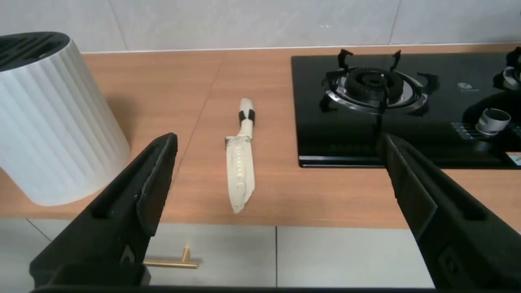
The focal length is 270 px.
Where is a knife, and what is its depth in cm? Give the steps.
Location: (241, 163)
Edges: (225, 156), (252, 156)
Size in the image = 252 - 225 = 27 px
True size ~ 4.4 cm
Distance = focal length * true size / size in the image = 270 * 4.4 / 27 = 44.0 cm
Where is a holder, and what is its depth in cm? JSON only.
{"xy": [53, 114], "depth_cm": 31.0}
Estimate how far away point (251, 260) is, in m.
0.497
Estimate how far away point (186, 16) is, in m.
0.735
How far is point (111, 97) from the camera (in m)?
0.579
